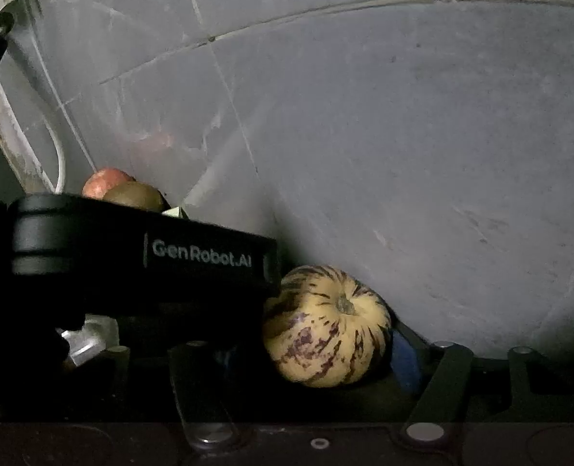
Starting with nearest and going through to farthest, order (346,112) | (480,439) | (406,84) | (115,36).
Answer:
(480,439) < (406,84) < (346,112) < (115,36)

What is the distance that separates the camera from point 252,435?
0.054 meters

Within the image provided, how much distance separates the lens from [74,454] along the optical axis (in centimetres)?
4.4

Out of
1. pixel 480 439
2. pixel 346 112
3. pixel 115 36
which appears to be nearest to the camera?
pixel 480 439

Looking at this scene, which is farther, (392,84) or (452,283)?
(452,283)

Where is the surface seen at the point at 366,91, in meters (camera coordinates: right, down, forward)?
(0.021, -0.039, 0.091)

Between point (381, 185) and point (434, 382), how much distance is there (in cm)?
6.2

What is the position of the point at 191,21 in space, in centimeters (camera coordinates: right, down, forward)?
(-4.1, -8.7, 12.8)

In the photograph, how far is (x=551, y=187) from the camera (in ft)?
0.215

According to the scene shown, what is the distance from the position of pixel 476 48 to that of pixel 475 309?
84 mm

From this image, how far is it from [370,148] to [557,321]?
78 millimetres

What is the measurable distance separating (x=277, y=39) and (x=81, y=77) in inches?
13.11

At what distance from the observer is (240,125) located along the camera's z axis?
0.493 ft

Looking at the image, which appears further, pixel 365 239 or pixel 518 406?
pixel 365 239

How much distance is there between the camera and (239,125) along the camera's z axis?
150 mm

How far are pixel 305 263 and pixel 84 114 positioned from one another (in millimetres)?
413

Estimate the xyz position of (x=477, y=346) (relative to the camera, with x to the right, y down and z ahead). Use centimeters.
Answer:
(7.1, 4.3, 11.9)

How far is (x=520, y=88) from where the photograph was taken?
59 millimetres

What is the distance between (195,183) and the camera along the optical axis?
0.762ft

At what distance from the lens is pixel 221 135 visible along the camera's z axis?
167 millimetres

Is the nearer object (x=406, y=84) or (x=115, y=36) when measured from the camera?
(x=406, y=84)

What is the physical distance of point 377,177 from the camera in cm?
10.9
